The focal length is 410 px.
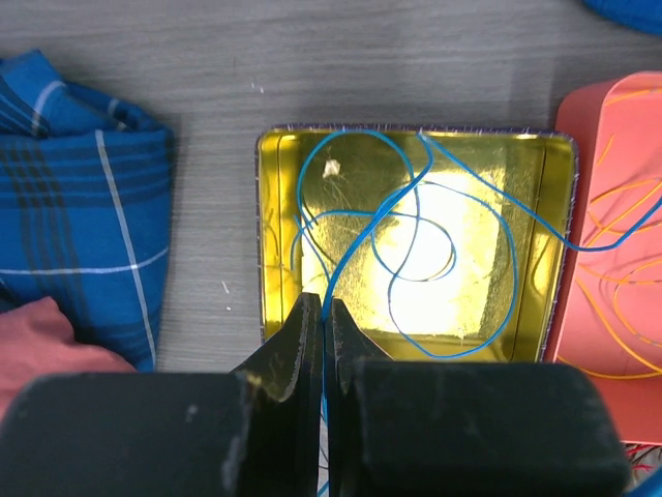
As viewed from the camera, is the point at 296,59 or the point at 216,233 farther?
the point at 216,233

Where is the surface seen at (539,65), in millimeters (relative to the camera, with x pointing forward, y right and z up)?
(239, 123, 110)

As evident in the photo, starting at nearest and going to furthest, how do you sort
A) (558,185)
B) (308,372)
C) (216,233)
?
(308,372), (558,185), (216,233)

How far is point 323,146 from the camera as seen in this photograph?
0.265 m

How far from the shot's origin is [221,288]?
31.1cm

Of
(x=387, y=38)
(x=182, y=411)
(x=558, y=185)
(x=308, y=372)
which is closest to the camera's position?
(x=182, y=411)

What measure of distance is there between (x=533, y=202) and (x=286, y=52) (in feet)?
0.600

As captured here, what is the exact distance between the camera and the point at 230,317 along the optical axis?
0.317m

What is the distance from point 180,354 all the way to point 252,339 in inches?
2.61

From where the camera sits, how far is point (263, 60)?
259mm

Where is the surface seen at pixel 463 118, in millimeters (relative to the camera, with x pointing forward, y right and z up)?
(253, 83, 83)

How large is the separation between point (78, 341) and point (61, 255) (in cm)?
6.7

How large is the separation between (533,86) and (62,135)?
0.289 metres

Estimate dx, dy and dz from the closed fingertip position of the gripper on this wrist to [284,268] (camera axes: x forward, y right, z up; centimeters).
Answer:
(13.2, -2.9, 0.6)

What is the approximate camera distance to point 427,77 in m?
0.249

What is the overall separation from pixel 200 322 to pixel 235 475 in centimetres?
31.2

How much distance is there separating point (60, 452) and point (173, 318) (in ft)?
1.037

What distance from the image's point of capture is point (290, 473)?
58 millimetres

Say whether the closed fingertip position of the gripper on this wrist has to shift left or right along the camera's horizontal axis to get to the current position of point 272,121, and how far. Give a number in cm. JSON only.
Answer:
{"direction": "left", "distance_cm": 3.6}

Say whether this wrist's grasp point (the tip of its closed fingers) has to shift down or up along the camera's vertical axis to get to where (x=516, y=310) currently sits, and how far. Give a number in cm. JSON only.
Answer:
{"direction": "down", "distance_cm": 2.2}

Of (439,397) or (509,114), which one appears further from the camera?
(509,114)

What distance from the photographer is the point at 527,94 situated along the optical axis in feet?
0.800

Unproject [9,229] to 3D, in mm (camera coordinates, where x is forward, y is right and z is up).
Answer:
(264, -212, 14)

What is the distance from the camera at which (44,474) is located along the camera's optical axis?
0.095 ft

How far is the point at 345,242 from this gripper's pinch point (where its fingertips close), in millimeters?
138

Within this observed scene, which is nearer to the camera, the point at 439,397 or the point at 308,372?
the point at 439,397

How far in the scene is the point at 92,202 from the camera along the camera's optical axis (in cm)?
25.5
